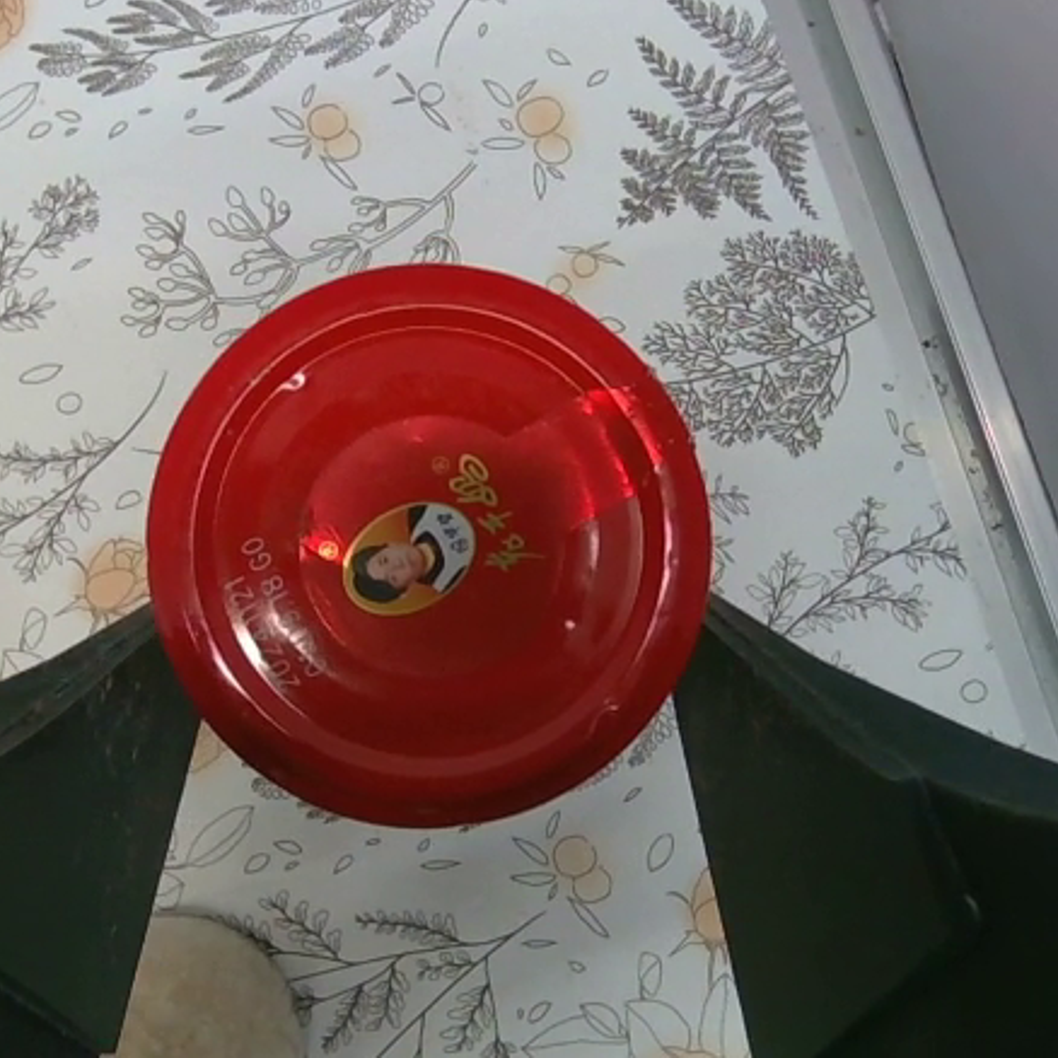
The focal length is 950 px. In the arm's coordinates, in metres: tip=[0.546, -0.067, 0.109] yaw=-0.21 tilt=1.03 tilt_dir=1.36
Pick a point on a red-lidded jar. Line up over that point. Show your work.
Red-lidded jar: at (431, 544)
Where the gripper would land: (436, 611)
Offset right in the picture ≈ 0.000 m
Offset up in the picture ≈ 0.007 m
Picture right, in the arm's axes = (cos(yaw), sin(yaw)) = (cos(-0.21), sin(-0.21)) = (0.978, -0.208)
Picture up, in the arm's axes = (-sin(yaw), cos(yaw)) = (0.208, 0.978)
Move = offset right * picture right + offset up * picture up = 0.000 * (0.978, -0.208) + 0.007 * (0.208, 0.978) = (0.001, 0.007) m
New position = tip + move = (0.546, -0.067) + (0.001, 0.007) = (0.547, -0.060) m
Length of the move = sqrt(0.001^2 + 0.007^2) = 0.007 m
Already lined up (within 0.02 m)? 0.007 < 0.02, so yes
